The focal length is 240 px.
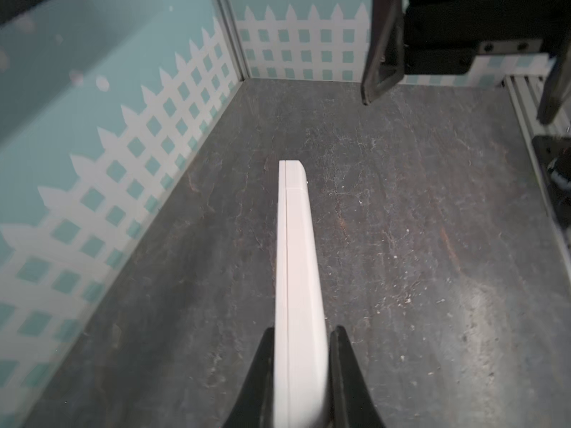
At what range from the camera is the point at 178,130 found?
0.588 metres

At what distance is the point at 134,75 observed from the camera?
470 millimetres

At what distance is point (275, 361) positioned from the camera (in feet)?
0.233

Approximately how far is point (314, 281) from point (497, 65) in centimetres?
76.6

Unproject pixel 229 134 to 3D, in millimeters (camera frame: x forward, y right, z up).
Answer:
(609, -138, 187)

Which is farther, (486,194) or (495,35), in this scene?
(486,194)

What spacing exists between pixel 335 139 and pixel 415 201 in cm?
21.8

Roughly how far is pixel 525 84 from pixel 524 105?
0.264 ft

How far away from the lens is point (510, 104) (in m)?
0.497

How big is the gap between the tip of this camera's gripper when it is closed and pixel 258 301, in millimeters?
302

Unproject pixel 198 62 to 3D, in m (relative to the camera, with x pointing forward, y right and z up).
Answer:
(0.610, -0.215, 0.357)

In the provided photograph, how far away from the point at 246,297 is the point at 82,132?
0.361 m

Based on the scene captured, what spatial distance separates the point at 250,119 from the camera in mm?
628

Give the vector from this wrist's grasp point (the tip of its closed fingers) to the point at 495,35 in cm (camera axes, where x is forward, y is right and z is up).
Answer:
(5.9, 14.2, 16.7)

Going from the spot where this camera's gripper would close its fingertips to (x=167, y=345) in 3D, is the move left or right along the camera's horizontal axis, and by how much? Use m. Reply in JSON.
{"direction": "left", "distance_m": 0.179}

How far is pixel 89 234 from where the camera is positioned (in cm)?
44.4

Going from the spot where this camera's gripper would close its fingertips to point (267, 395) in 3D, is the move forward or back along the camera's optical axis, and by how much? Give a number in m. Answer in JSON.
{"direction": "back", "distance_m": 0.029}

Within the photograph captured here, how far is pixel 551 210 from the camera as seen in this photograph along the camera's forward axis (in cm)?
36.4

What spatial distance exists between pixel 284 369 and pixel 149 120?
570 millimetres

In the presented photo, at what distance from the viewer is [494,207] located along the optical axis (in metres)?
0.385

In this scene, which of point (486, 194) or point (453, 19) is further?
point (486, 194)

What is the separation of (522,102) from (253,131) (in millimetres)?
624

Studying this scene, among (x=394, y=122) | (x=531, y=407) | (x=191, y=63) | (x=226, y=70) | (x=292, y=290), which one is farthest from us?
(x=226, y=70)

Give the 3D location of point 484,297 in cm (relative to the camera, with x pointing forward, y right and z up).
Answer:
(32.2, 28.5, -11.1)

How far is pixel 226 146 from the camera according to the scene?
0.587m

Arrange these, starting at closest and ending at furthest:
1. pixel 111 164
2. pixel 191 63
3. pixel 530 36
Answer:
1. pixel 530 36
2. pixel 111 164
3. pixel 191 63
